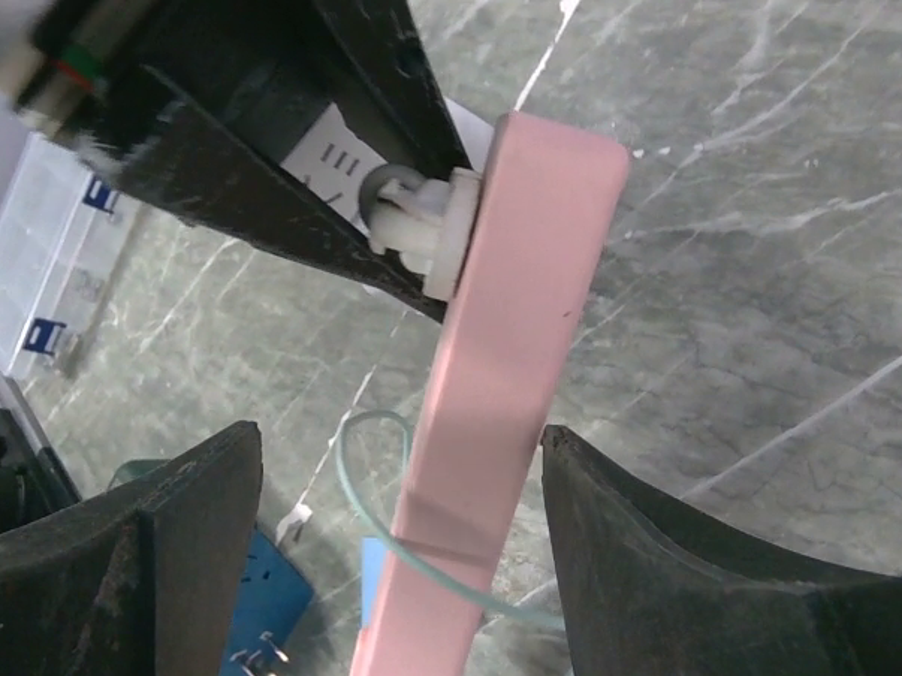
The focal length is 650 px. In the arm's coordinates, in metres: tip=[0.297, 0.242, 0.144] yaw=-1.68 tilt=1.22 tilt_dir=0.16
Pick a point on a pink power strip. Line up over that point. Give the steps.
Pink power strip: at (555, 172)
Where the gripper would land: (419, 441)
Error right in the picture ~ 0.044 m
Error up in the picture ~ 0.050 m
Picture right, in the arm's axes = (cos(yaw), sin(yaw)) = (cos(-1.68), sin(-1.68)) = (-0.109, -0.994)
Picture up, in the arm's axes = (-sin(yaw), cos(yaw)) = (0.994, -0.109)
Move = error right * picture right + error up * picture up = 0.044 * (-0.109, -0.994) + 0.050 * (0.994, -0.109) = (0.045, -0.049) m
Goal = tip + move = (0.297, 0.242) + (0.045, -0.049) = (0.342, 0.193) m
Distance to move = sqrt(0.045**2 + (-0.049)**2) = 0.067 m
Lined up already (within 0.02 m)? 0.067 >= 0.02, so no
